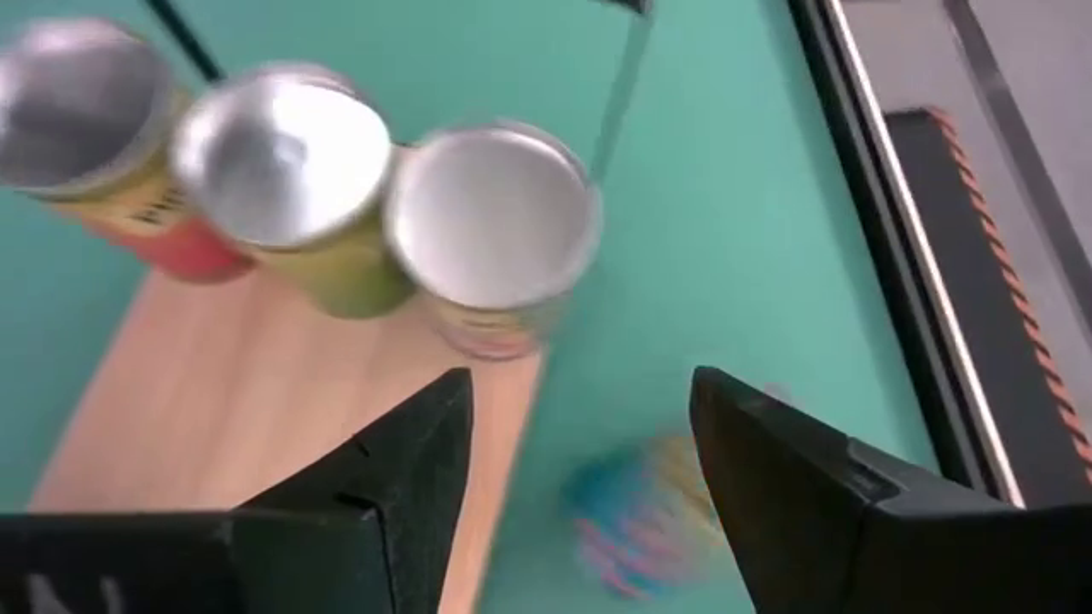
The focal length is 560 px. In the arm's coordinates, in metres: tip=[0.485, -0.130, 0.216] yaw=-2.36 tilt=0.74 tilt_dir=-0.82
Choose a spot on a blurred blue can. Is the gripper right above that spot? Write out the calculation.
Blurred blue can: pixel (623, 510)
Spot straight below the gripper: (552, 477)
Gap right in the picture ≈ 0.038 m
Gap up in the picture ≈ -0.016 m
Picture right, in the arm's axes = (cos(yaw), sin(yaw)) = (cos(-2.36), sin(-2.36)) = (-0.710, -0.704)
Picture up, in the arm's axes = (-sin(yaw), cos(yaw)) = (0.704, -0.710)
Move = gap right × picture right + gap up × picture up = 0.038 × (-0.710, -0.704) + (-0.016) × (0.704, -0.710) = (-0.038, -0.015) m
Target = tip + move = (0.485, -0.130) + (-0.038, -0.015) = (0.447, -0.145) m
Length of the move = √((-0.038)² + (-0.015)²) = 0.041 m
Lined up (within 0.02 m)? 0.041 ≥ 0.02, so no
